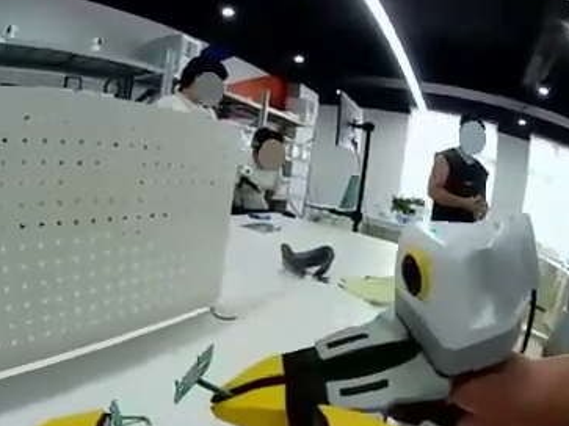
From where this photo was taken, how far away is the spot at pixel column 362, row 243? 1.72m
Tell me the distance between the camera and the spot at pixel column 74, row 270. 0.37m
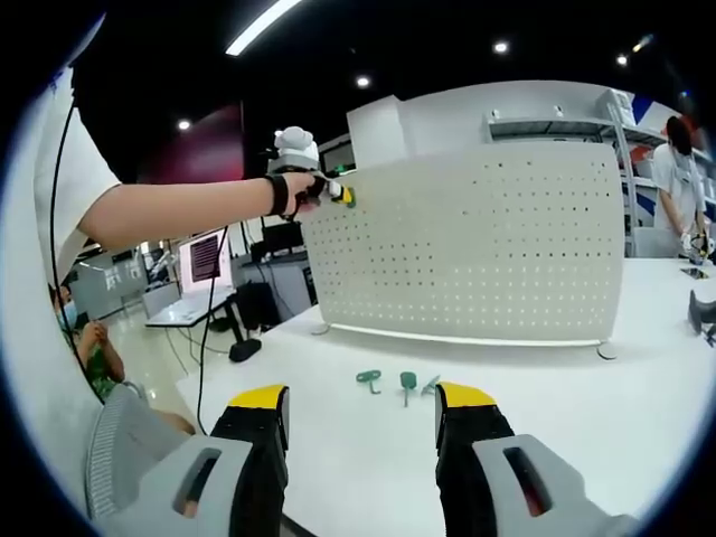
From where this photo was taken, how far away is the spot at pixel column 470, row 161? 0.34m
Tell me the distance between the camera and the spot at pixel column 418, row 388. 0.34m
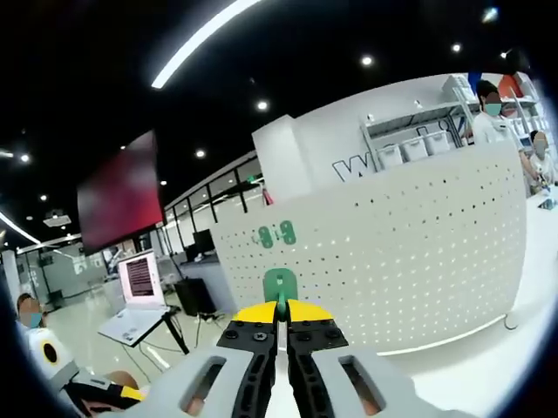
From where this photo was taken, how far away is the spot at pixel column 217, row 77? 1.87m
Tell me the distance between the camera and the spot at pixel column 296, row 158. 2.60m
